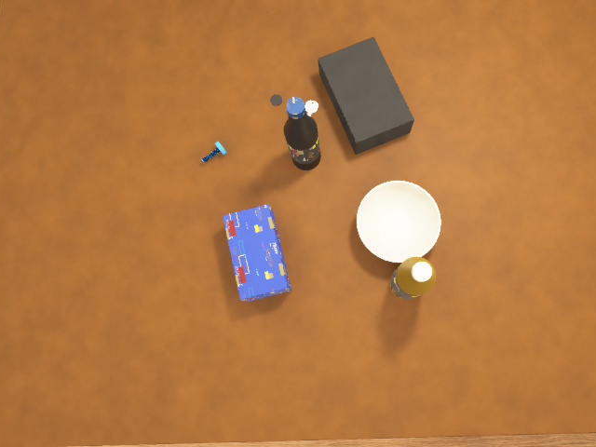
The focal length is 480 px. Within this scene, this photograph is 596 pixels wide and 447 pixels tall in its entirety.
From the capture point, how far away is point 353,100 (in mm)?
931

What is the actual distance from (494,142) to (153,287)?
2.422 feet

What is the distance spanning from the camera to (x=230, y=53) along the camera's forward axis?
1.052 m

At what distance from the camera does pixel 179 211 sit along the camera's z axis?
0.986 m

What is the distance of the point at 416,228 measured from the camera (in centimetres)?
92.7

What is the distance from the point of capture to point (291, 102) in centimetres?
76.2

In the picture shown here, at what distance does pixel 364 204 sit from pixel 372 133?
136 millimetres

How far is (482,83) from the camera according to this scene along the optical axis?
3.227 feet

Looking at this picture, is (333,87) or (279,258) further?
(333,87)

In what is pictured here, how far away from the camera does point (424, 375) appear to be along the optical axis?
2.867 feet

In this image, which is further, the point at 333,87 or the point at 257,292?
the point at 333,87

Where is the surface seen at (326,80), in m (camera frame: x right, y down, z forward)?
(0.057, -0.287, 0.962)

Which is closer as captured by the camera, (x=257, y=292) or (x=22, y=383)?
(x=257, y=292)

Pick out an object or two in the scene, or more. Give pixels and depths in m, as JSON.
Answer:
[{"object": "bowl", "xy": [399, 221], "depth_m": 0.935}, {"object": "box", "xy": [365, 95], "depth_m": 0.931}, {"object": "bottle", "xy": [302, 136], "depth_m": 0.826}]

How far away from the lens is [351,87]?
3.075ft

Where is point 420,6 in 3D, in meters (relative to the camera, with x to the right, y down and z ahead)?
(0.267, -0.472, 1.034)

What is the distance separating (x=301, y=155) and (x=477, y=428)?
589mm

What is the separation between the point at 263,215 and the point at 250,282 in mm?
126
